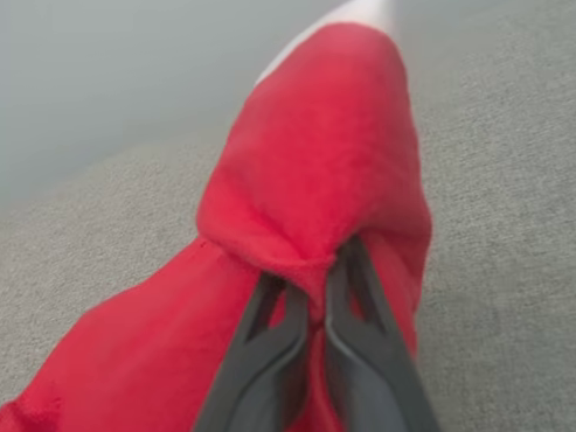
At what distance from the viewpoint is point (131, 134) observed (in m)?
0.782

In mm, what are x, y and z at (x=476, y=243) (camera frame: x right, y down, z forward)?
(67, 10, 204)

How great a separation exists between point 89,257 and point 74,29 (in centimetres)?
44.7

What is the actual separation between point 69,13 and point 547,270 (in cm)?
63.6

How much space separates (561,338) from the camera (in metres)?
0.166

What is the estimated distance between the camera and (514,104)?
0.248m

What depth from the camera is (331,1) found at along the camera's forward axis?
2.019 feet

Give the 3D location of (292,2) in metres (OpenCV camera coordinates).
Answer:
(0.005, -0.233, 0.624)

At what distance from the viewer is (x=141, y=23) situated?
26.04 inches

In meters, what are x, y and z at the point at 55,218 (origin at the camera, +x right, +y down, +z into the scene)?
(-0.156, 0.002, 0.394)

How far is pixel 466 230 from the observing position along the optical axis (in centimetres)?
20.9

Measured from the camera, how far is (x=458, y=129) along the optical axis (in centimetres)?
25.4

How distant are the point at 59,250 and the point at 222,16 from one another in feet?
1.264

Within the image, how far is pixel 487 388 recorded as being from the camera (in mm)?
167

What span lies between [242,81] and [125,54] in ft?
0.468

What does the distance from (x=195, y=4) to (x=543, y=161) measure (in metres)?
0.514

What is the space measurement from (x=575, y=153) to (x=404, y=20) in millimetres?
450

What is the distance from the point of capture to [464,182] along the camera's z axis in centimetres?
22.8
